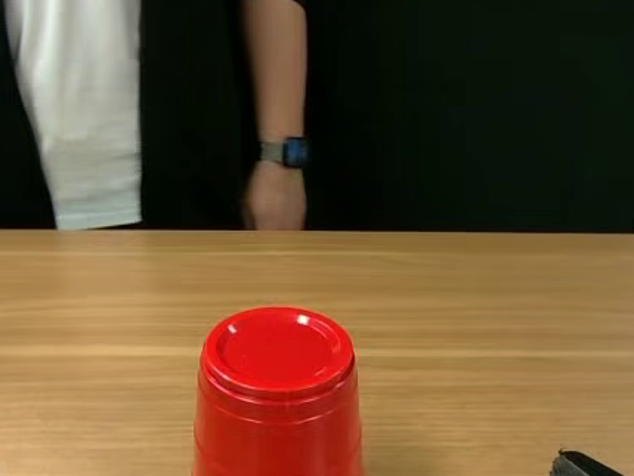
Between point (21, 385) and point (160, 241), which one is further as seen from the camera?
point (160, 241)

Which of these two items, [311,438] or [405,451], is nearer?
[311,438]

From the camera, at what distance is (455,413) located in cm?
37.1

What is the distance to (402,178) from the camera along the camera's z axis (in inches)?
34.64

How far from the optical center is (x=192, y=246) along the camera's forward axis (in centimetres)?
59.6

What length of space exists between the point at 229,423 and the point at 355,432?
0.054m

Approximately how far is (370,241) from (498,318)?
0.177m

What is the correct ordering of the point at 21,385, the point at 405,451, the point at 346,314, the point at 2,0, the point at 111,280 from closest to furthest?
the point at 405,451, the point at 21,385, the point at 346,314, the point at 111,280, the point at 2,0

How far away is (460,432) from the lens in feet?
1.159

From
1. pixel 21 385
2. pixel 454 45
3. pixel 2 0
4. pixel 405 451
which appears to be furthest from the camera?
pixel 454 45

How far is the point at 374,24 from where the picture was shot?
0.780m

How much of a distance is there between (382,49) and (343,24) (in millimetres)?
64

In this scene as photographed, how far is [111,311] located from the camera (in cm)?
46.8

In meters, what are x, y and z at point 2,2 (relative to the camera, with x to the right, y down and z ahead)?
(-0.324, -0.244, 0.577)

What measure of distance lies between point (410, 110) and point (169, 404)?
603mm

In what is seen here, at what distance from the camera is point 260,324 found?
244 mm

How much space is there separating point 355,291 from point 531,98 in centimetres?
52.5

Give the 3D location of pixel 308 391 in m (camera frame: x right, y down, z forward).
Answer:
(-0.003, 0.056, 0.208)

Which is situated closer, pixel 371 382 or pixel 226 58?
pixel 371 382

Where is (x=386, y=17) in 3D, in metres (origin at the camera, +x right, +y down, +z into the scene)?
(0.090, -0.290, 0.783)

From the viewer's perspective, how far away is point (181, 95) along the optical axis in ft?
2.067

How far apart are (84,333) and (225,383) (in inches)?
10.73

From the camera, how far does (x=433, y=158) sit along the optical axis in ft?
2.894
